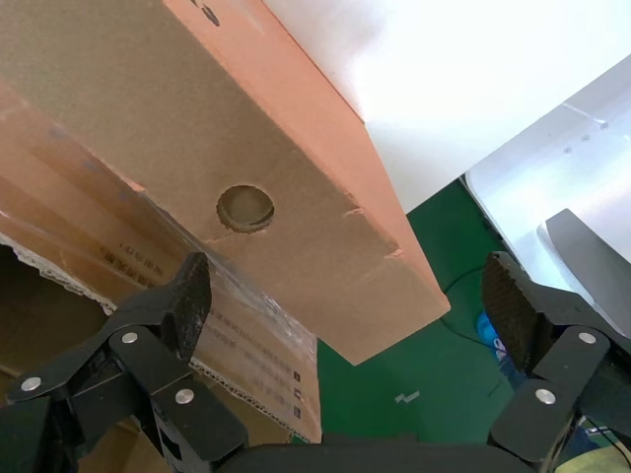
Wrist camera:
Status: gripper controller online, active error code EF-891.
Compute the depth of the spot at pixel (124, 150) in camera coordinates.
13.3 cm.
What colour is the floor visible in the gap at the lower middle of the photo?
Green
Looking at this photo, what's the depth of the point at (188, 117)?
12.8 cm.
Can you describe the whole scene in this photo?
A black two-fingered gripper reaches in from the bottom of the view towards a brown cardboard box with a round hole in its side. Another piece of cardboard with printed text and clear tape is on the left, with an open cardboard interior below it. White surfaces fill the upper right, and a green floor with a dark cable shows in between.
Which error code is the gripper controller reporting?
The gripper controller is reporting error code EF-891.
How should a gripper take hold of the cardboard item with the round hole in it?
Grip it gently but firmly across its narrow side so that the cardboard isn't crushed or dented.
